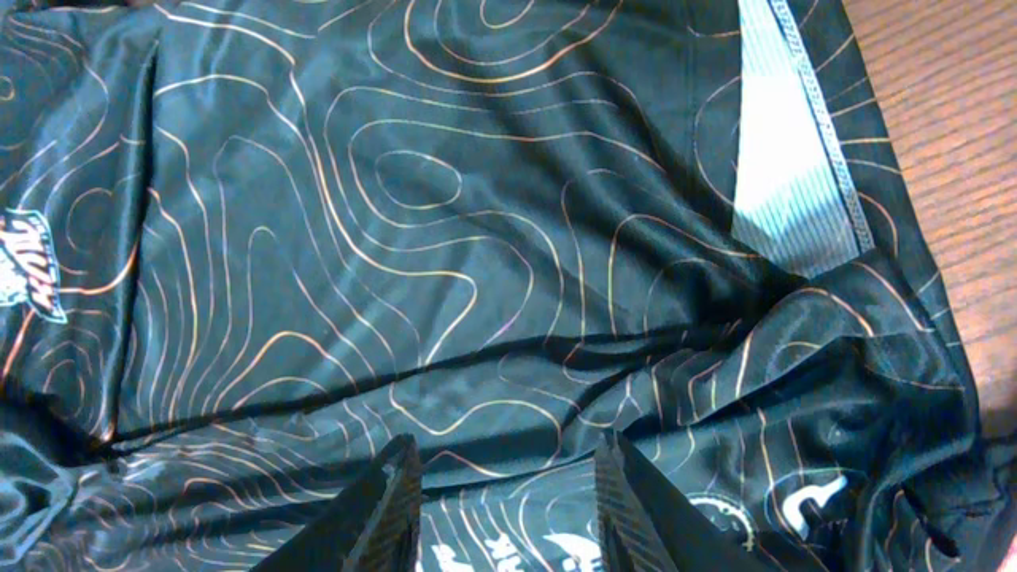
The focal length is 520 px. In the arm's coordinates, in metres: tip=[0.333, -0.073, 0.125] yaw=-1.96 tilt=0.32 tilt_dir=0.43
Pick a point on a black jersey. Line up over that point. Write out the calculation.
Black jersey: pixel (499, 229)
Going straight down, the gripper lands at: (580, 301)
Gap right in the image ≈ -0.036 m
Gap up in the image ≈ 0.031 m
Image right, in the arm's axes = (cos(yaw), sin(yaw)) = (cos(-1.96), sin(-1.96)) = (-0.379, -0.925)
Image up, in the arm's axes = (-sin(yaw), cos(yaw)) = (0.925, -0.379)
Move = gap right × image right + gap up × image up = -0.036 × (-0.379, -0.925) + 0.031 × (0.925, -0.379) = (0.042, 0.022) m
New position = tip + move = (0.333, -0.073) + (0.042, 0.022) = (0.375, -0.051) m
Distance to move = √(0.042² + 0.022²) = 0.047 m
Lined up before the move (within 0.02 m)? 0.047 ≥ 0.02, so no
